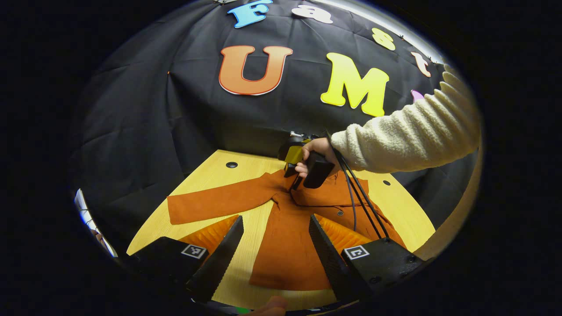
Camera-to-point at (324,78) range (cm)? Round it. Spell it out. forty-six centimetres
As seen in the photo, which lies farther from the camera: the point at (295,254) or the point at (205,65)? the point at (205,65)
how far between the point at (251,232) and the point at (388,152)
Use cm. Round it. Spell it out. thirty-four centimetres
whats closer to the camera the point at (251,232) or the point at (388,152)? the point at (388,152)
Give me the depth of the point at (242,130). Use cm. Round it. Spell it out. sixty-one centimetres
